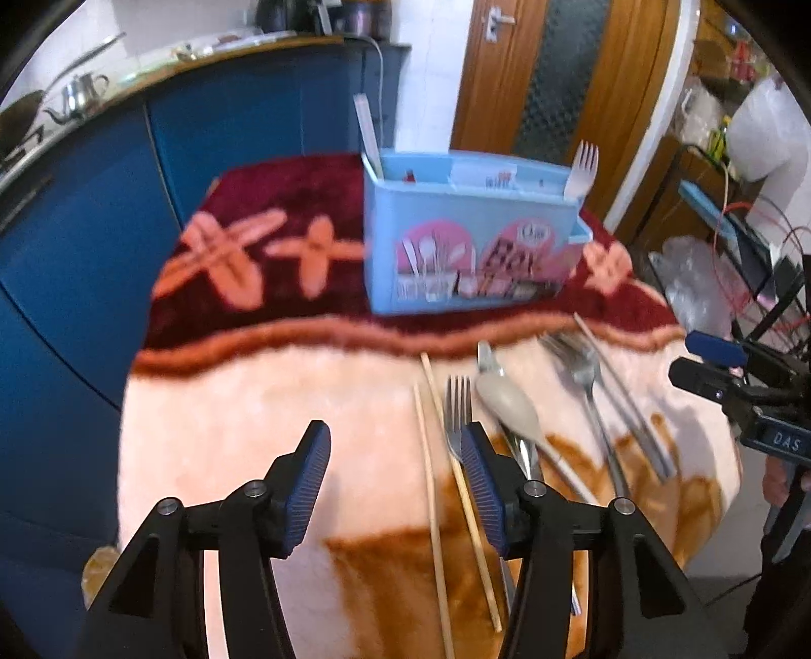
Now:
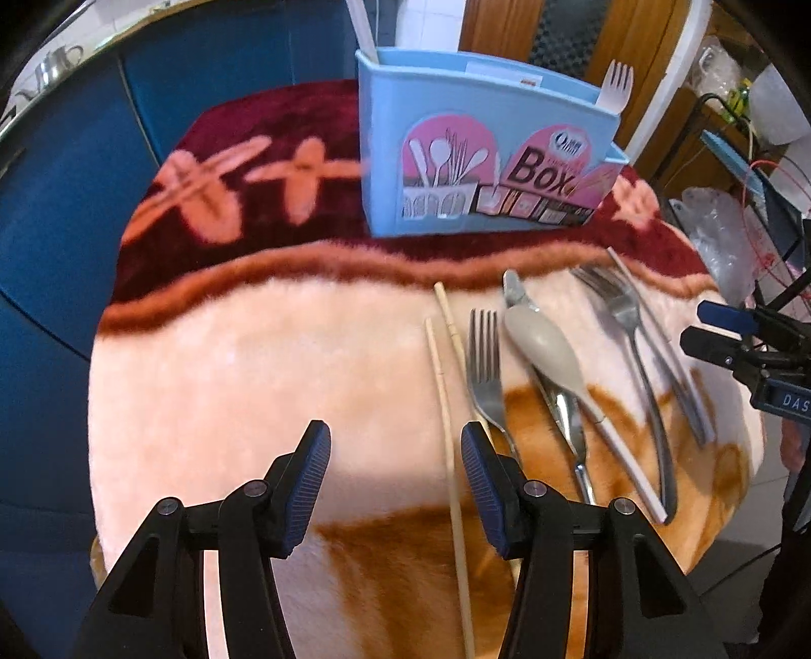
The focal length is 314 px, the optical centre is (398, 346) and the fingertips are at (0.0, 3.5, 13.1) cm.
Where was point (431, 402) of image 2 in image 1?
[416, 447]
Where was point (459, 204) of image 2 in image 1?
[443, 289]
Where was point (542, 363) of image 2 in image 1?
[507, 417]
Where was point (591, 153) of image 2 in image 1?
[555, 237]
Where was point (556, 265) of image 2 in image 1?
[525, 334]
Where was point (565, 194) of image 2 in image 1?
[533, 274]
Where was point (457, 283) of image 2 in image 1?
[440, 353]
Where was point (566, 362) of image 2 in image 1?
[528, 416]
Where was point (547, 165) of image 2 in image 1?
[515, 253]
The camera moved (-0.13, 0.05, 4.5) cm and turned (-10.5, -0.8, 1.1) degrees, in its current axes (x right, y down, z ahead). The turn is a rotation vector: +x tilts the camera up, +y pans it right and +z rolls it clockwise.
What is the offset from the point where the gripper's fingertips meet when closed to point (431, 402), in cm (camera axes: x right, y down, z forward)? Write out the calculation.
Same point in image 1: (416, 447)
Lens distortion: too large to triangulate
Estimated depth ≈ 14.5 cm
Right of the camera = (x - centre x) * depth / focal length = (431 - 398) * 14.5 / 314 = 1.5 cm
Down from the camera = (y - centre y) * depth / focal length = (402 - 346) * 14.5 / 314 = 2.6 cm
Offset = (right, down, depth) - fingertips = (1.5, 2.6, 14.5) - (0.0, 3.5, 13.1) = (1.5, -0.9, 1.4) cm
Is that point where the fingertips would close? no
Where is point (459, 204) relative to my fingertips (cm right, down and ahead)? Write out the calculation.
Same point in image 1: (443, 289)
Lens distortion: too large to triangulate
Estimated depth ≈ 17.0 cm
Right of the camera ≈ 3.6 cm
Down from the camera ≈ -8.4 cm
Offset = (right, down, depth) - fingertips = (3.6, -8.4, 17.0) - (0.0, 3.5, 13.1) = (3.6, -11.9, 3.9) cm
Is that point where the fingertips would close? no
